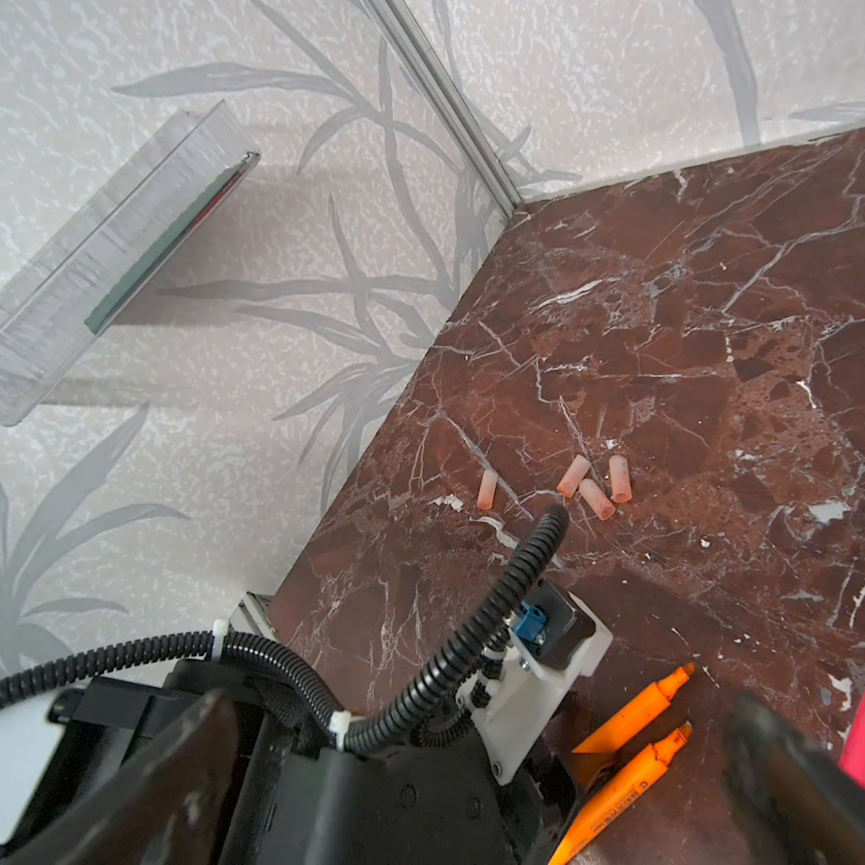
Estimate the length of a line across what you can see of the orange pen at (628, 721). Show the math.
True size ≈ 8.7 cm
Edges: (591, 753), (695, 665)
Size in the image = √((695 - 591)² + (753 - 665)²) = 136 px
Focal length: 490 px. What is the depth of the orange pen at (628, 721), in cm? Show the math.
Depth = focal length × true size / size in the image = 490 × 8.7 / 136 = 31.3 cm
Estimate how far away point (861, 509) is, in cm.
30.9
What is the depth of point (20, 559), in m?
0.545
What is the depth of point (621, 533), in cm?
40.1
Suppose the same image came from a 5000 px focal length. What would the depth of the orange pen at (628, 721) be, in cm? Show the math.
Depth = focal length × true size / size in the image = 5000 × 8.7 / 136 = 319.9 cm
